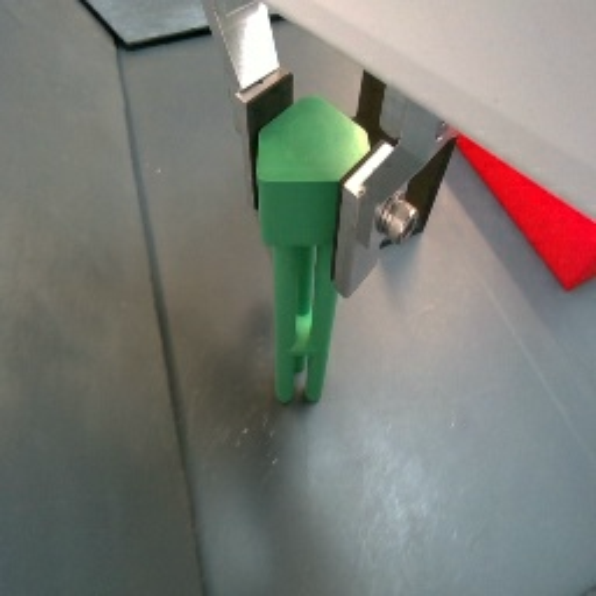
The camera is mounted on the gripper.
is the surface at column 341, row 497 further away than 0.5 meters from cam
Answer yes or no.

No.

How far into the scene is the surface at column 268, row 175, counting from the camera?

About 0.127 meters.

For the log: distance between the surface at column 341, row 497 and the surface at column 341, row 494?

About 0.001 meters.

The surface at column 555, row 282 closer than the surface at column 341, row 494? Answer yes or no.

No.

